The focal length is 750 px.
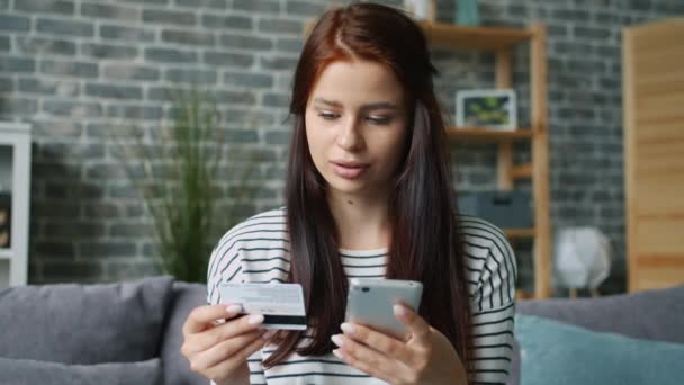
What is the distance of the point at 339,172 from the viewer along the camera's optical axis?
1.20 meters

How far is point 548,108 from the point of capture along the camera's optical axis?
397 centimetres

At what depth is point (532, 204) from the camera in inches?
145

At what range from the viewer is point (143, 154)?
10.9 feet

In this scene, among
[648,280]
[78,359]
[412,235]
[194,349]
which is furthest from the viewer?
[648,280]

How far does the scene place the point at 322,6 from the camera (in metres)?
3.65

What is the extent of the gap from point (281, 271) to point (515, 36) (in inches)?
105

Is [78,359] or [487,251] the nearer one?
[487,251]

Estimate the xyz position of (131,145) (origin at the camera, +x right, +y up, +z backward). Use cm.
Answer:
(-93, 21, -330)

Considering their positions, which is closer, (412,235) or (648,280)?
(412,235)

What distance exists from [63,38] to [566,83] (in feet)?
8.37

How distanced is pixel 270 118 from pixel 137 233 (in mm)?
808

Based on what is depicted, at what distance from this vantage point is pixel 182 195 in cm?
318

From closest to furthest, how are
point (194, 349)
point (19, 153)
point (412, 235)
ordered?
1. point (194, 349)
2. point (412, 235)
3. point (19, 153)

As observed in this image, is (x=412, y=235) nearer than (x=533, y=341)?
Yes

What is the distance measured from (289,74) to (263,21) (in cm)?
28

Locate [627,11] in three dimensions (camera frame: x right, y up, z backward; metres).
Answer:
(1.59, 1.01, -4.16)

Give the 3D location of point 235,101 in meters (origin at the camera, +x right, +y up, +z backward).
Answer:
(-0.50, 0.42, -3.48)

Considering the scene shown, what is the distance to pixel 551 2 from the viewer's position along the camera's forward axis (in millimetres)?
3996

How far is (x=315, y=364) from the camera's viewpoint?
1264 mm

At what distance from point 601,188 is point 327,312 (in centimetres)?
317

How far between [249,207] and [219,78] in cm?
62

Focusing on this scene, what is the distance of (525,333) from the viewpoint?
177cm
